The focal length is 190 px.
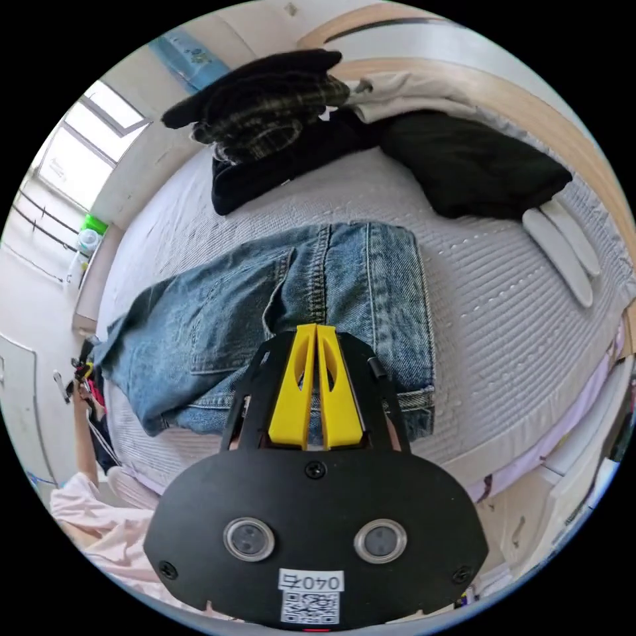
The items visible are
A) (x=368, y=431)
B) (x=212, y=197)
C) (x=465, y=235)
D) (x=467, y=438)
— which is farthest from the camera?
(x=212, y=197)

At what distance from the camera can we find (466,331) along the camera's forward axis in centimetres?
14.5

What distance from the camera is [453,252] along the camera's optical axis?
0.546 feet

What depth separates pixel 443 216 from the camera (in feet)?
0.592

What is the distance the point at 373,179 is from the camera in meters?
0.237

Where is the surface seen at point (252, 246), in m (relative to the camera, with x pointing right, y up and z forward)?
(-0.093, 0.106, 0.231)

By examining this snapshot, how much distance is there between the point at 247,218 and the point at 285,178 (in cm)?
11.0

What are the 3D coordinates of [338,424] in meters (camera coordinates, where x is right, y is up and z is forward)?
(0.007, -0.037, 0.064)

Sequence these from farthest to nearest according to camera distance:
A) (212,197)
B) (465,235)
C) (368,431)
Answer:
(212,197) > (465,235) > (368,431)

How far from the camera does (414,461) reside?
0.146ft

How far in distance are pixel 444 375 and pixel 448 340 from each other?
3.3 cm

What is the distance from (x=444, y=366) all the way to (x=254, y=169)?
425 millimetres

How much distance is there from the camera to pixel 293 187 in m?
0.296

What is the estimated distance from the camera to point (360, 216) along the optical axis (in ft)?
0.733

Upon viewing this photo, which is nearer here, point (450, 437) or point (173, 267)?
point (450, 437)

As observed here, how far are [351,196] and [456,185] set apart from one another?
15.1cm

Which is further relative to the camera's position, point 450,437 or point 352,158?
point 352,158

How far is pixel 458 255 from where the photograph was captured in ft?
0.537

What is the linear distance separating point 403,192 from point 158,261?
2.350ft

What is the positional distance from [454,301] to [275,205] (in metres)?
0.324

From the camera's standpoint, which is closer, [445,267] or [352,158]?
[445,267]

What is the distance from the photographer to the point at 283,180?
301 mm

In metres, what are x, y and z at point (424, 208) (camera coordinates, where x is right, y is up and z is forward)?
(0.137, 0.152, 0.193)
